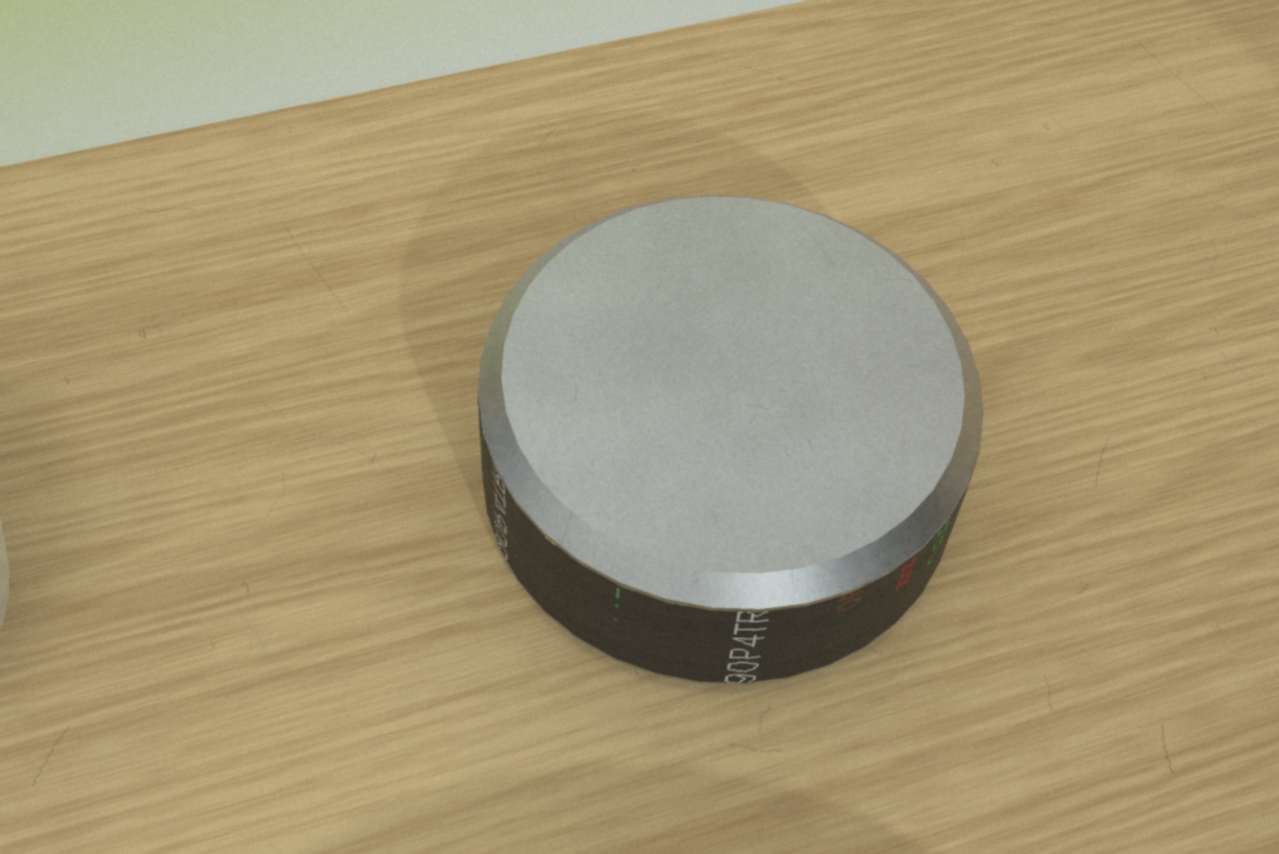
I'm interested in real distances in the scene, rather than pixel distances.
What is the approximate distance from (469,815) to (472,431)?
7.5 centimetres

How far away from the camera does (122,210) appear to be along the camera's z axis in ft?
1.134

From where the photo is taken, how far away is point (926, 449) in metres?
0.279

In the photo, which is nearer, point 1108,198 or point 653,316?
point 653,316

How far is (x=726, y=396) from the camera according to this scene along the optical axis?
28.3 cm

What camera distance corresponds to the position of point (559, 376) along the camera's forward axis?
0.284 m

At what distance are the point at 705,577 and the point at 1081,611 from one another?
7.8cm

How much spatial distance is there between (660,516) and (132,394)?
11.2 centimetres

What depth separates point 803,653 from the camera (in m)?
0.282

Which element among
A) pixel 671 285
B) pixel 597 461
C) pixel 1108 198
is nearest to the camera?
pixel 597 461

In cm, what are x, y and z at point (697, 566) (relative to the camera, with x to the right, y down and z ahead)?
(0.9, 2.1, 26.5)

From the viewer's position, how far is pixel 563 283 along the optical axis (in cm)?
29.5

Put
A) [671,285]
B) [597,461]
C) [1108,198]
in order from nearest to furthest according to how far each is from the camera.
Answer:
[597,461], [671,285], [1108,198]

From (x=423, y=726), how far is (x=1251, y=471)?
0.525ft

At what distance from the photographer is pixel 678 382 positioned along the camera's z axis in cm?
28.4

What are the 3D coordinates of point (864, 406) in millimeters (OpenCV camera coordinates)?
(37, -3, 283)

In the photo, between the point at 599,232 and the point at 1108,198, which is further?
the point at 1108,198

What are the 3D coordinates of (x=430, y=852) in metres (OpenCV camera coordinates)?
(-0.033, 0.068, 0.274)

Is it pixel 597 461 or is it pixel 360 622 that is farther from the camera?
pixel 360 622

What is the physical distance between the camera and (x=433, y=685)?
290mm

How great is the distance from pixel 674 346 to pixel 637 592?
4.5 cm

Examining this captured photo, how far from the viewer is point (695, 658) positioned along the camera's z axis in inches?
11.04

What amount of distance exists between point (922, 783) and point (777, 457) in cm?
6.0
